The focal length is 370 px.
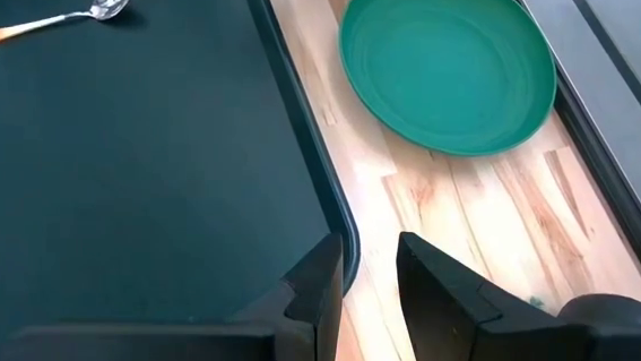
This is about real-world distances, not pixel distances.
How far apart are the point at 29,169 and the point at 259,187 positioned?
0.210 metres

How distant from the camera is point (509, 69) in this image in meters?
0.449

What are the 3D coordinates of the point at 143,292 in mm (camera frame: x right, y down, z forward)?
(-154, 97, 323)

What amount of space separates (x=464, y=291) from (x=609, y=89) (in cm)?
229.1

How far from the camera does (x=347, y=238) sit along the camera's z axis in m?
0.345

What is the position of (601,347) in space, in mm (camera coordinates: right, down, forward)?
(27, 16, 33)

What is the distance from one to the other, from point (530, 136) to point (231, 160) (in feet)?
1.044

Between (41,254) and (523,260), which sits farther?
(523,260)

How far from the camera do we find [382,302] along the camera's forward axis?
1.128 ft

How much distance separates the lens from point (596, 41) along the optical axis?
1907 millimetres

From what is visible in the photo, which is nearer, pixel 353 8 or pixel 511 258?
pixel 511 258

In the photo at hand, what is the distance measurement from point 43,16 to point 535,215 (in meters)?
0.574

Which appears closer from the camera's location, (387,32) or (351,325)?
(351,325)

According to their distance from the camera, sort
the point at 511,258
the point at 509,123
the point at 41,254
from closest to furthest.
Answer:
the point at 41,254
the point at 511,258
the point at 509,123

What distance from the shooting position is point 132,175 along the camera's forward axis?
14.05 inches

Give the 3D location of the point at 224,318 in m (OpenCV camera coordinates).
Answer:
(-0.084, 0.121, 0.322)

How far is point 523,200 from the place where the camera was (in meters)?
0.398

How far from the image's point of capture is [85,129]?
368 millimetres

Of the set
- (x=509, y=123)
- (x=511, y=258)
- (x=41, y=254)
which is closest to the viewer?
(x=41, y=254)

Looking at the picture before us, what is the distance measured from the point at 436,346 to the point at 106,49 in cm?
44.8

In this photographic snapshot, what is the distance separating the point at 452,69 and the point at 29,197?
46.1 cm

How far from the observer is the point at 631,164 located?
1628 millimetres

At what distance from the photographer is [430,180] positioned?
394mm
